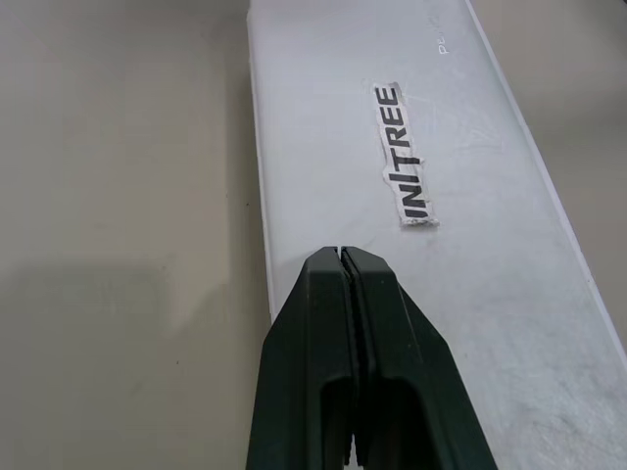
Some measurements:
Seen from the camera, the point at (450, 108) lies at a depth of 0.13 m.
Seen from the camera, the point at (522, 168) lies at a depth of 0.12 m.
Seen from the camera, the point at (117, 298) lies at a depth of 0.12 m.
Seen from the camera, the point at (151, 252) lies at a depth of 0.13 m.
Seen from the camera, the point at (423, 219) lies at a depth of 0.11 m.
